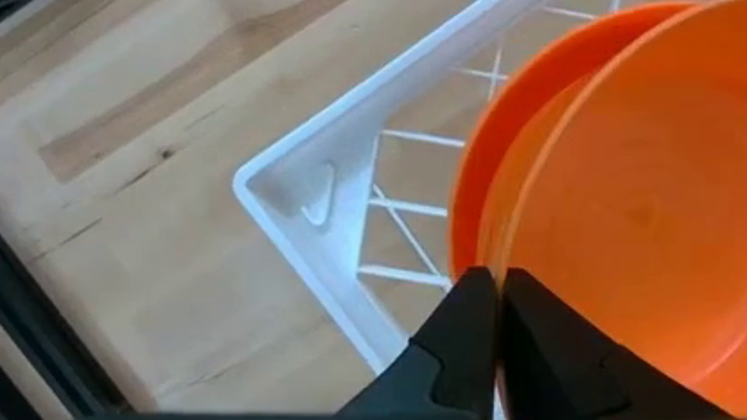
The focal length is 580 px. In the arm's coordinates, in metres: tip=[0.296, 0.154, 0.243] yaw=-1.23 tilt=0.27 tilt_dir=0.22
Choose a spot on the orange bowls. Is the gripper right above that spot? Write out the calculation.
Orange bowls: pixel (735, 212)
Spot straight below the gripper: (456, 200)
Gap right in the picture: about 0.067 m
Gap up in the picture: about 0.011 m (measured parallel to the ground, though from here the point appears below the landing spot)
Picture right, in the arm's axes = (cos(yaw), sin(yaw)) = (cos(-1.23), sin(-1.23)) = (0.334, -0.942)
Picture up, in the arm's axes = (-sin(yaw), cos(yaw)) = (0.942, 0.334)
Move = gap right * picture right + gap up * picture up = 0.067 * (0.334, -0.942) + 0.011 * (0.942, 0.334) = (0.033, -0.059) m
Target = tip + move = (0.296, 0.154) + (0.033, -0.059) = (0.329, 0.095) m
Length of the move = sqrt(0.033^2 + (-0.059)^2) = 0.068 m
Lined up (within 0.02 m)? 0.068 >= 0.02, so no
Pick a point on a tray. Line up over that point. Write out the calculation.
Tray: pixel (322, 194)
Spot straight below the gripper: (456, 200)
Gap right in the picture: about -0.053 m
Gap up in the picture: about 0.013 m
Picture right, in the arm's axes = (cos(yaw), sin(yaw)) = (cos(-1.23), sin(-1.23)) = (0.334, -0.942)
Picture up, in the arm's axes = (-sin(yaw), cos(yaw)) = (0.942, 0.334)
Move = gap right * picture right + gap up * picture up = -0.053 * (0.334, -0.942) + 0.013 * (0.942, 0.334) = (-0.005, 0.054) m
Target = tip + move = (0.296, 0.154) + (-0.005, 0.054) = (0.291, 0.208) m
Length of the move = sqrt((-0.005)^2 + 0.054^2) = 0.054 m
Already lined up (within 0.02 m)? 0.054 >= 0.02, so no
